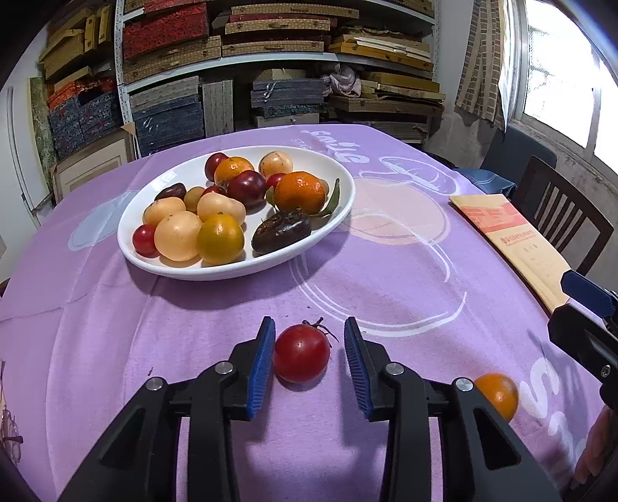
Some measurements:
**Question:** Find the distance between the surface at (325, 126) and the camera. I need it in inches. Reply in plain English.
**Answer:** The camera is 23.5 in from the surface at (325, 126).

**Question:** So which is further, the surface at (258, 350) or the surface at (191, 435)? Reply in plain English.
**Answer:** It's the surface at (258, 350).

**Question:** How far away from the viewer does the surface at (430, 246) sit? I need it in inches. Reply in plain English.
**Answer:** Depth: 8.7 in.

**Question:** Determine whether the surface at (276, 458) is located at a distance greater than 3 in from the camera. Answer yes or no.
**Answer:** Yes

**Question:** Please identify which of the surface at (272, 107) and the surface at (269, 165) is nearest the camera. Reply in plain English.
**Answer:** Pretty sure it's the surface at (269, 165).

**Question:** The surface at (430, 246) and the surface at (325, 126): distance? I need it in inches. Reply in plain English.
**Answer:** ~21.1 in

